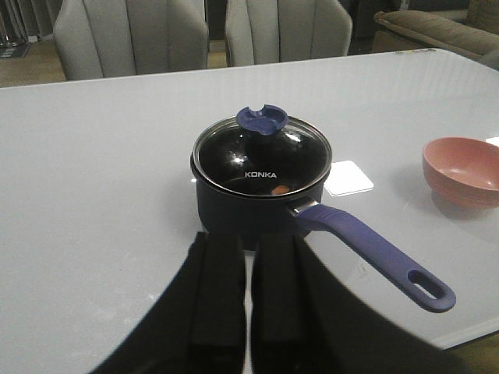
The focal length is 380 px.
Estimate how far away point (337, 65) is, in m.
1.000
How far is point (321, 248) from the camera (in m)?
0.460
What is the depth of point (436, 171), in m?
0.507
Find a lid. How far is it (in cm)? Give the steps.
Position in the image: (262, 153)
Edges: (193, 151), (330, 151)
Size in pixels = 330 - 193 = 137 px
Real size ≈ 16.6 cm
Depth = focal length × real size / size in pixels = 380 × 16.6 / 137 = 46.0 cm
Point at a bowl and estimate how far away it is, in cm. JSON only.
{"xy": [460, 165], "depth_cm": 58.3}
